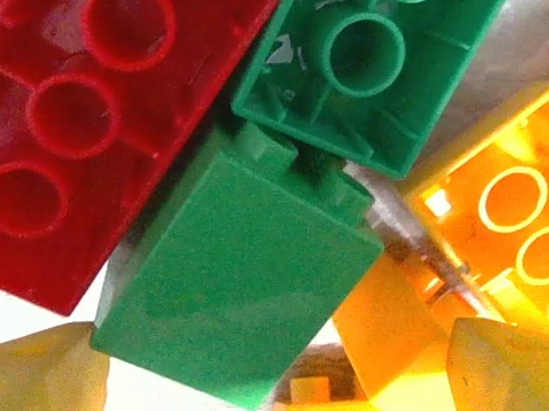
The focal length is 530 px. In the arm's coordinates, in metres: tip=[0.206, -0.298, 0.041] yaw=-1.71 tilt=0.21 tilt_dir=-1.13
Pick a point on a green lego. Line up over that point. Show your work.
Green lego: at (237, 292)
Going straight down, the gripper lands at: (276, 349)
Offset right in the image ≈ -0.007 m
Offset up in the image ≈ 0.015 m
Image right, in the arm's axes = (cos(yaw), sin(yaw)) = (cos(-1.71), sin(-1.71)) = (-0.139, -0.990)
Image up, in the arm's axes = (-sin(yaw), cos(yaw)) = (0.990, -0.139)
Move = offset right · image right + offset up · image up = -0.007 · (-0.139, -0.990) + 0.015 · (0.990, -0.139) = (0.016, 0.005) m
Goal = tip + move = (0.206, -0.298) + (0.016, 0.005) = (0.222, -0.293) m
Length of the move = √(0.016² + 0.005²) = 0.017 m
Lined up already (within 0.02 m)? 0.017 < 0.02, so yes
